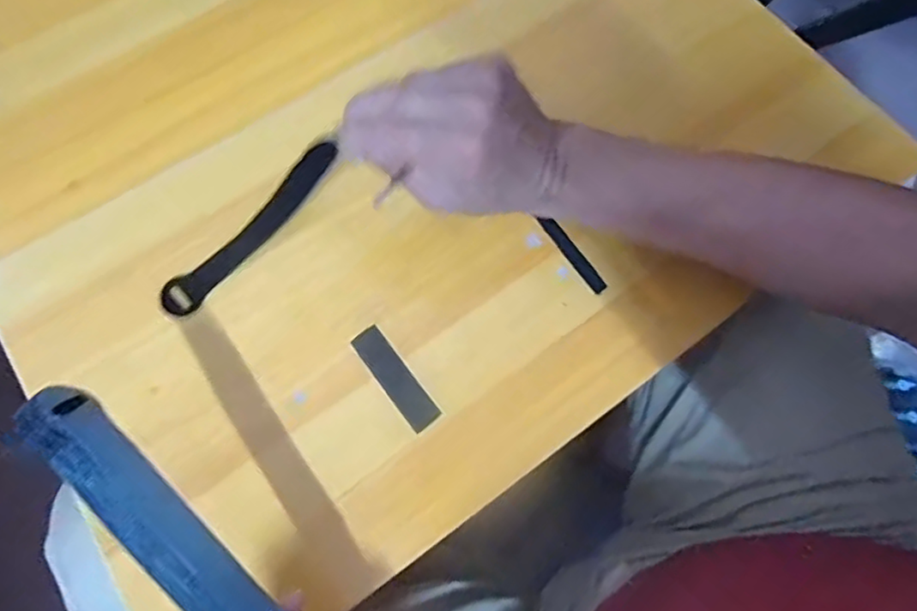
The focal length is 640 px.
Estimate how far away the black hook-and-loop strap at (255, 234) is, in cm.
42.9
